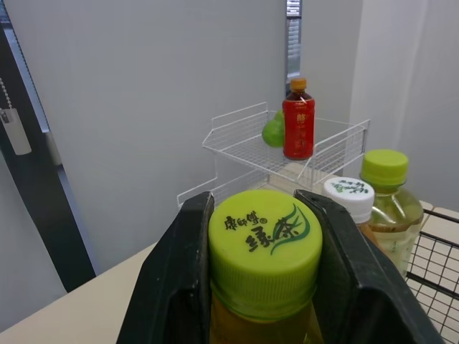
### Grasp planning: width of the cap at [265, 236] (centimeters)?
2.7 centimetres.

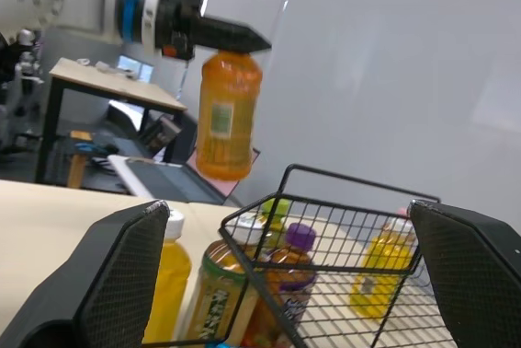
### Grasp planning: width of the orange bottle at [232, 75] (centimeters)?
4.8 centimetres.

